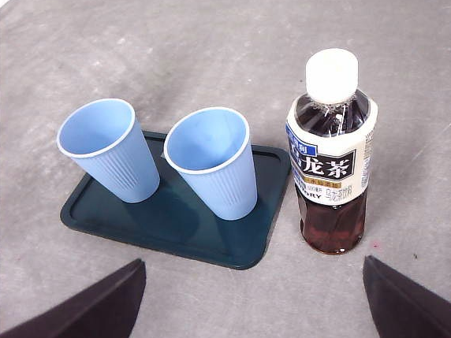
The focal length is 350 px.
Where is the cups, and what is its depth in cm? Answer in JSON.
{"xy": [109, 150], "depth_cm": 35.2}
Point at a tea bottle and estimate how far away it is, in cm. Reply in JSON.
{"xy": [332, 161], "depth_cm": 23.8}
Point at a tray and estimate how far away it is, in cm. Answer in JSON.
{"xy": [177, 224], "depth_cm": 41.0}
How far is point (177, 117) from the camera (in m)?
0.520
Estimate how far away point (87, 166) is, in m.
0.368
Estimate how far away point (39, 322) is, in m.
0.081
